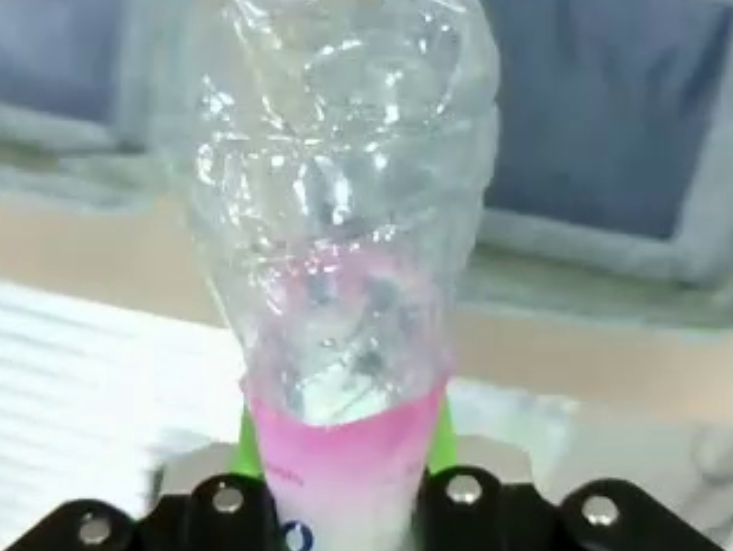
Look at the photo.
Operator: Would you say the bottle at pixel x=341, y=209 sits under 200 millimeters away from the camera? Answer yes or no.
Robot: Yes.
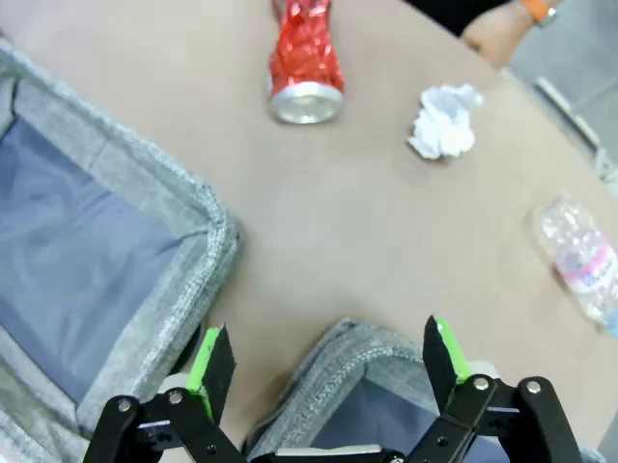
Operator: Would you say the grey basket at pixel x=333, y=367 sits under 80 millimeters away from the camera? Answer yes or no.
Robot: No.
